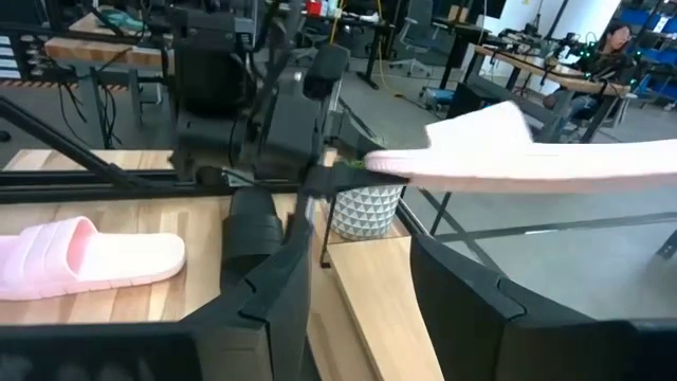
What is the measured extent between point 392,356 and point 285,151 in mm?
279

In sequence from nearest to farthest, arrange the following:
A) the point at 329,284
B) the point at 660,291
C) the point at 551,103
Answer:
the point at 329,284, the point at 660,291, the point at 551,103

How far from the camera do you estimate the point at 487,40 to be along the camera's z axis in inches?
147.61

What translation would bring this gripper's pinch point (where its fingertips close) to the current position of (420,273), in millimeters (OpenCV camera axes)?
(13, 5, -12)

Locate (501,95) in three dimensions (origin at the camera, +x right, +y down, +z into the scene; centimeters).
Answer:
(160.8, -90.3, 335.4)

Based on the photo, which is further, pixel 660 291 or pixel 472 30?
pixel 472 30

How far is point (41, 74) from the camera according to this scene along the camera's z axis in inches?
53.60

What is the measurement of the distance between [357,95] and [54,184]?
4.01 m

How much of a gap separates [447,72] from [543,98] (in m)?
1.75

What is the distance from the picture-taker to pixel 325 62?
29.2cm

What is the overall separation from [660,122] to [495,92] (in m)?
3.72

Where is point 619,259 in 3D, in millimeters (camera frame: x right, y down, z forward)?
(1870, 474, 2265)

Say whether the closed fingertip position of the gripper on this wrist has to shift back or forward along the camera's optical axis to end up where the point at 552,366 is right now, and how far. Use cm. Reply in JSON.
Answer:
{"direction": "back", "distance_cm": 6.2}

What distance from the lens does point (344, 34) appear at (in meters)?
4.68

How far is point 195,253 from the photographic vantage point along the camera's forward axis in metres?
0.54

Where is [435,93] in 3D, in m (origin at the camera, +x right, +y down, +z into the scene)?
(1.268, -1.223, 4.460)

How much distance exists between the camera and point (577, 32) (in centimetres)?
372.9

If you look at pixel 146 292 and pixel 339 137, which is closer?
pixel 339 137

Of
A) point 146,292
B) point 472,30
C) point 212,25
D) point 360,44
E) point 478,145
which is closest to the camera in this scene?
point 212,25

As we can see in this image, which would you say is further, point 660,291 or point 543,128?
point 543,128

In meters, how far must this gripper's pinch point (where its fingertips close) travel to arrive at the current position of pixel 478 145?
0.21

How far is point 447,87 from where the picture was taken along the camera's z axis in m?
4.80

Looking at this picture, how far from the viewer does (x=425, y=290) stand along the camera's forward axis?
9.2cm

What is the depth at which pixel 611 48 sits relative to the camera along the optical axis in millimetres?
2942

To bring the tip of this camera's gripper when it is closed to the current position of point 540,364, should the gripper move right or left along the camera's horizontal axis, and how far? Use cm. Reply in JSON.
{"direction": "right", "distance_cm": 1.9}

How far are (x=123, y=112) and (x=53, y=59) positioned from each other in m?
1.36

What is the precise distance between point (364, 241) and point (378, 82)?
482.1 centimetres
